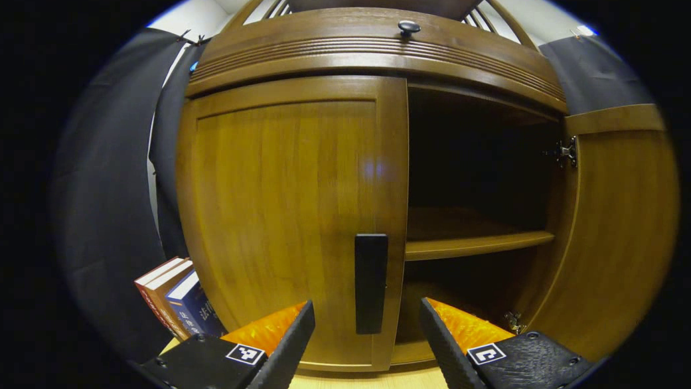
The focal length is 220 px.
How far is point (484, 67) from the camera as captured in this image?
173 mm

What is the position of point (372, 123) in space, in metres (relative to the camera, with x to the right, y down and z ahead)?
(0.024, -0.078, 0.195)

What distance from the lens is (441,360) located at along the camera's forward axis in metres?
0.070

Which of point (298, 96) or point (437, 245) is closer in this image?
point (298, 96)

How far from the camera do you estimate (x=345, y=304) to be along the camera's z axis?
23.1 centimetres

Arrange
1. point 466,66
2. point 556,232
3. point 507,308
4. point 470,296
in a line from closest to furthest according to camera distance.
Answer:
point 466,66, point 556,232, point 507,308, point 470,296

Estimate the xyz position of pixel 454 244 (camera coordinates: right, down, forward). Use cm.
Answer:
(13.5, 7.0, 23.2)

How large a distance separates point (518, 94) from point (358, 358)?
20.28 inches

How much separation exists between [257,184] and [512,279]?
0.483 metres

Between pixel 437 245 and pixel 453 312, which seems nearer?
pixel 453 312

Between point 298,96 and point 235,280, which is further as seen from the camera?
point 235,280

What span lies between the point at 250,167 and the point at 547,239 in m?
0.421

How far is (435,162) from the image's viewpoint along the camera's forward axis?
453 mm

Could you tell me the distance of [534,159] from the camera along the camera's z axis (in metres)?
0.260

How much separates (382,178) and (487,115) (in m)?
0.233

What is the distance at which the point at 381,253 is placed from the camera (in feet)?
0.654

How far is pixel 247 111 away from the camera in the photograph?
192 millimetres

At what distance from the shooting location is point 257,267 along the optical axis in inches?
8.78

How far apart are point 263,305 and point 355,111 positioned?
286 mm

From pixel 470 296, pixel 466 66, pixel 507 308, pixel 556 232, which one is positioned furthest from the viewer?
pixel 470 296

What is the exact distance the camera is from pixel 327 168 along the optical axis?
20.3 centimetres

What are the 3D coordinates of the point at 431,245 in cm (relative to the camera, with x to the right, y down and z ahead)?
(10.5, 7.0, 23.7)

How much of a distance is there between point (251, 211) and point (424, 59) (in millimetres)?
261
